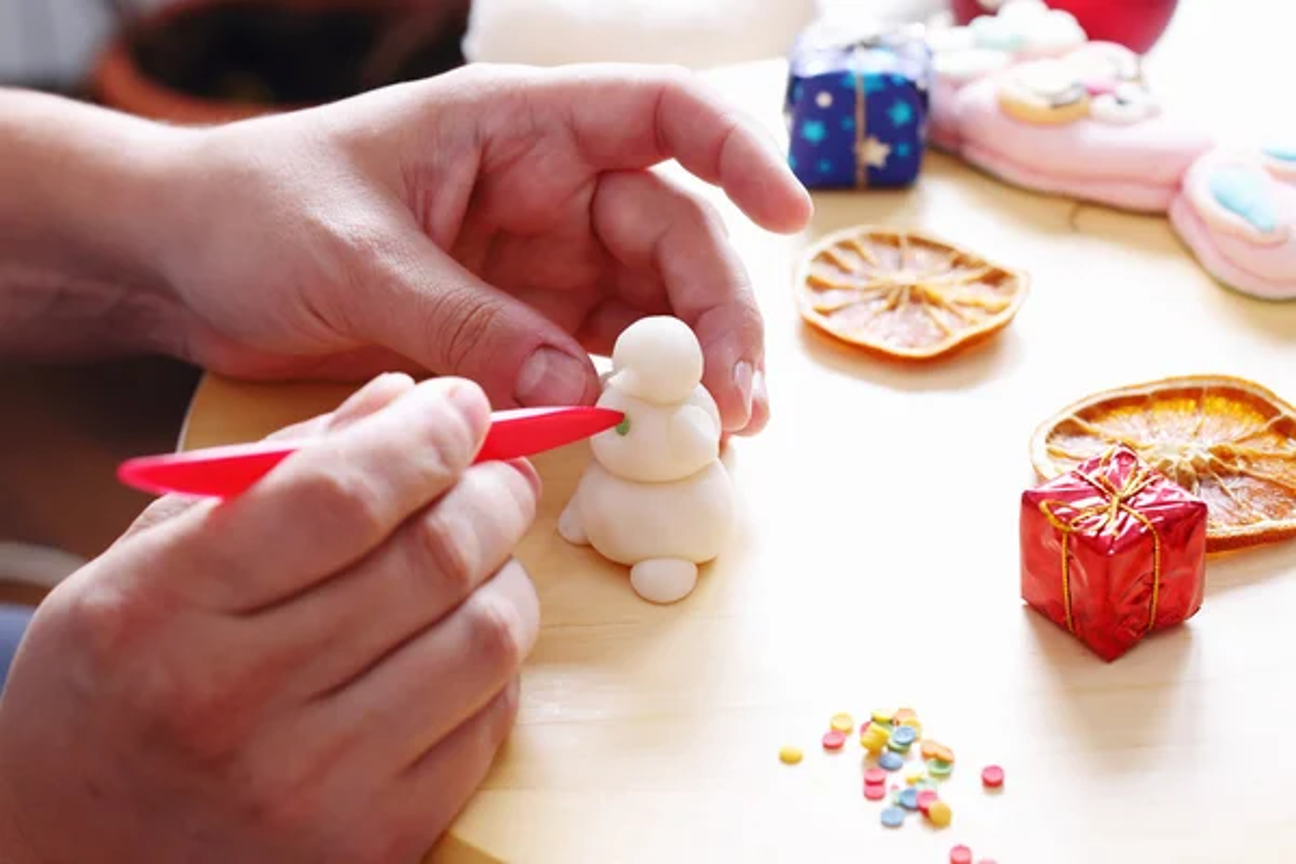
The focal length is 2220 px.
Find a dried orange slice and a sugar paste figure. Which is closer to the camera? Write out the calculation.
Dried orange slice: at (903, 292), depth ≈ 61.3 cm
Sugar paste figure: at (655, 465), depth ≈ 51.5 cm
Comparison: 51.5 < 61.3
Answer: sugar paste figure
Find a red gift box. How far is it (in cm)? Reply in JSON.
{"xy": [1113, 551], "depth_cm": 48.2}
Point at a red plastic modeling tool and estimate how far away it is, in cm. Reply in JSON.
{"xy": [268, 454], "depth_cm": 44.9}
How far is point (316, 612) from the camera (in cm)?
44.6
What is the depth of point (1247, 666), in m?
0.48
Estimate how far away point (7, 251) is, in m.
0.64
